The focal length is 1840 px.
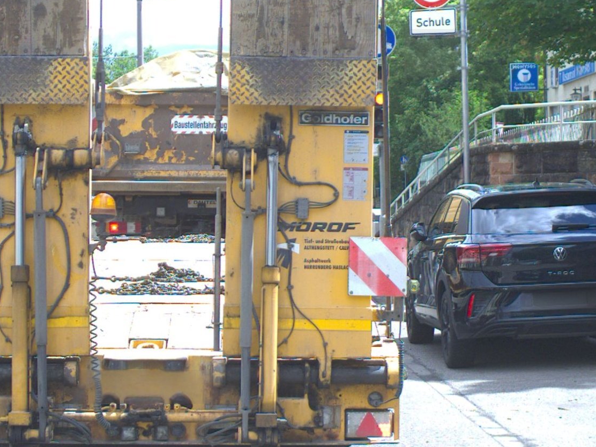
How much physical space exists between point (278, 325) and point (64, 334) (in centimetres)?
106

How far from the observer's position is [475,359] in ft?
51.0

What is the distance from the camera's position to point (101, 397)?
29.9 ft

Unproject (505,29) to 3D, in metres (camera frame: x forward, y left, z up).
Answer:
(26.71, -2.99, 2.78)

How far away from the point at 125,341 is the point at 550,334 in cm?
642

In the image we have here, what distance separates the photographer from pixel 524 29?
2648cm

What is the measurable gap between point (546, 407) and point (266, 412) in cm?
460

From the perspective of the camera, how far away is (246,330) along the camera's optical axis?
30.0 ft

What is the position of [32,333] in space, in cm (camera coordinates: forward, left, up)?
(857, 124, -51)

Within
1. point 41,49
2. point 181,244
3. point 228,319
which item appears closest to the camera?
point 41,49

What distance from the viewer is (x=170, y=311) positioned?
10547mm

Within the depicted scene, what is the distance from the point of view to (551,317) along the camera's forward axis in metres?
15.1

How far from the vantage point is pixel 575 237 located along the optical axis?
15.2 metres

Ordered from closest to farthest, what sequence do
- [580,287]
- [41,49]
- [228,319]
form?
[41,49]
[228,319]
[580,287]

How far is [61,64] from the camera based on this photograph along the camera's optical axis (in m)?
8.81

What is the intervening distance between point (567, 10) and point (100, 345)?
17.4 meters

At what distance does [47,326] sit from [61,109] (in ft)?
3.48

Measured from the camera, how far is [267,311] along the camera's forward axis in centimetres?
893

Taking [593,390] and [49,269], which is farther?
[593,390]

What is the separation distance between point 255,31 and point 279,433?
1.93 metres

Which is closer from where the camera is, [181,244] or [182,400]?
[182,400]

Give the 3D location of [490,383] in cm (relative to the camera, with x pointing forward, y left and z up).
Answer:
(1485, -154, -128)

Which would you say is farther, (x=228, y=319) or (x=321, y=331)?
(x=228, y=319)
